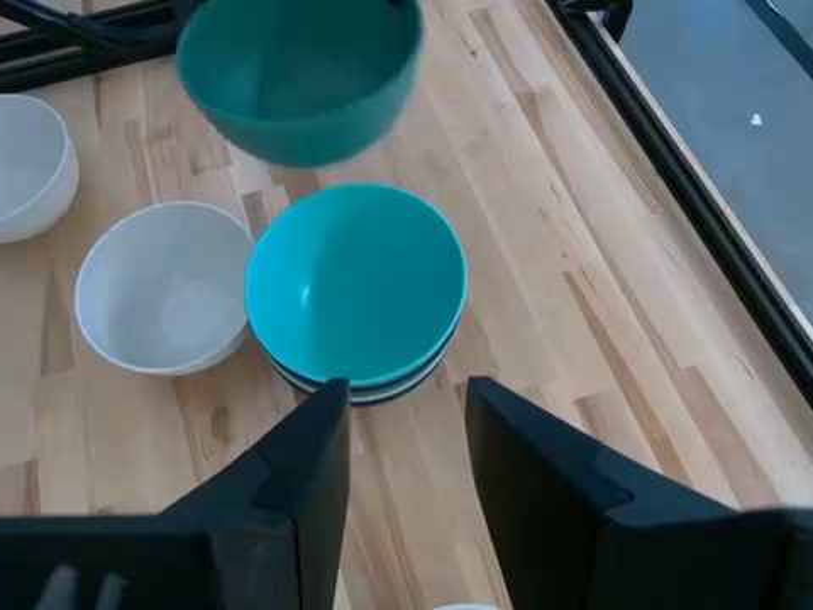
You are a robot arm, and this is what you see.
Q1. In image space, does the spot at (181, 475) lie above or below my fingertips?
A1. In the picture, the spot at (181, 475) is below the fingertips.

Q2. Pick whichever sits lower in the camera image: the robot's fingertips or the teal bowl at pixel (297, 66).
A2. In the camera image, the robot's fingertips appear lower than the teal bowl at pixel (297, 66).

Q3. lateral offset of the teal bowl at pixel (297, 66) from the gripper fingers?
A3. Close to 5.4 centimetres left.

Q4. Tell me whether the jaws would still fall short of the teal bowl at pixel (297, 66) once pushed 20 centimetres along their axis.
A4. Yes.

